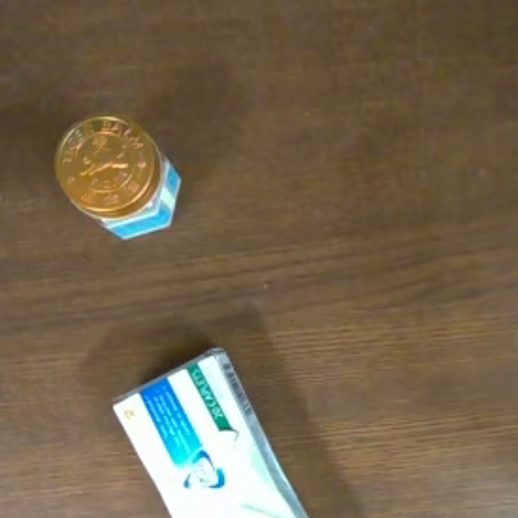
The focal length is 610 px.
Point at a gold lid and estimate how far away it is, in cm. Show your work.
Position in the image: (108, 157)
Edges: (55, 167), (159, 167)
Apparent size = 159 - 55 = 104 px
True size ~ 3.9 cm
Depth = focal length * true size / apparent size = 610 * 3.9 / 104 = 22.9 cm
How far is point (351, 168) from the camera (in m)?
0.291
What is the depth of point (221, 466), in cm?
25.2
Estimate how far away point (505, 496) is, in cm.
28.9
